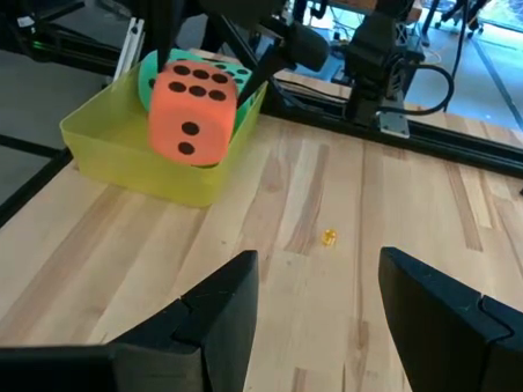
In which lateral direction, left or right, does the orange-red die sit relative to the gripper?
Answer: left
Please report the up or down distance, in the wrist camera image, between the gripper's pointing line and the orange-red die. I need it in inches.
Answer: 1.1 inches up
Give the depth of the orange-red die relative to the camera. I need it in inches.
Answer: 13.8 inches
